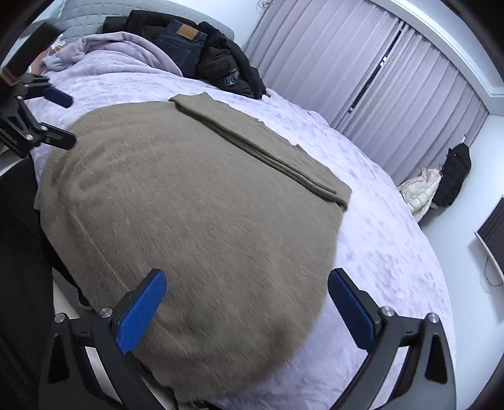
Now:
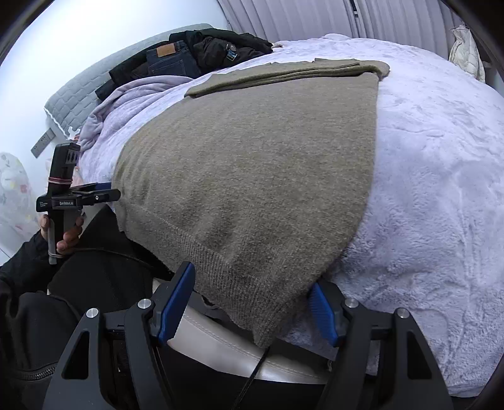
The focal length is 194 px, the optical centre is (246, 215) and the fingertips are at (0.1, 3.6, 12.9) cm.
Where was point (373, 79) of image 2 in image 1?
[339, 217]
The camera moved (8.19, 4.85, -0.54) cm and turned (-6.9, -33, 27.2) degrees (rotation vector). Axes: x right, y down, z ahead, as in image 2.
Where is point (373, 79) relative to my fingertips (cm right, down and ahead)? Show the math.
Match in image 1: (339, 217)
Lens distortion: too large to triangulate
Depth: about 15.3 cm
Right of the camera: about 15.4 cm
Down from the camera: about -16.4 cm
Offset = (right, down, depth) - fingertips = (15.4, -16.4, 15.3) - (0.1, 3.6, 12.9) = (15.3, -20.0, 2.4) cm
If I closed now, would that point be between the fingertips? no
